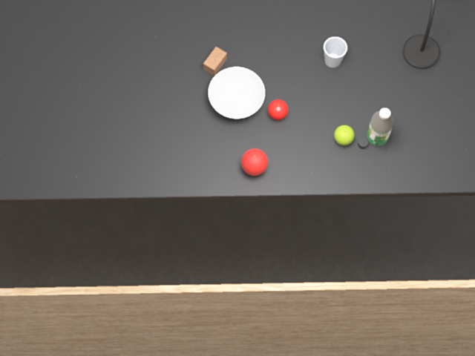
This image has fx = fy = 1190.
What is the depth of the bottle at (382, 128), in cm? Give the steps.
Actual span ≈ 6.4 cm
Endpoints: (369, 124), (390, 131)
Span in the image = √((390 - 369)² + (131 - 124)²) = 22 px
Depth = focal length · actual span / span in the image = 1190 · 6.4 / 22 = 346.2 cm
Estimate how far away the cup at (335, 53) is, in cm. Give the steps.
Actual span ≈ 9.0 cm
Endpoints: (335, 37), (335, 67)
Span in the image = 67 - 37 = 30 px
Depth = focal length · actual span / span in the image = 1190 · 9.0 / 30 = 357.0 cm
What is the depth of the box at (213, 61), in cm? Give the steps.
Actual span ≈ 7.9 cm
Endpoints: (207, 71), (222, 50)
Span in the image = √((222 - 207)² + (71 - 50)²) = 26 px
Depth = focal length · actual span / span in the image = 1190 · 7.9 / 26 = 361.6 cm
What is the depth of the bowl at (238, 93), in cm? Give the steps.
Actual span ≈ 16.7 cm
Endpoints: (208, 93), (264, 93)
Span in the image = 264 - 208 = 56 px
Depth = focal length · actual span / span in the image = 1190 · 16.7 / 56 = 354.9 cm
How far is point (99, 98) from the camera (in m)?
3.603
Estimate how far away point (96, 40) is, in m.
3.672
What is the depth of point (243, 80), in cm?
361.2
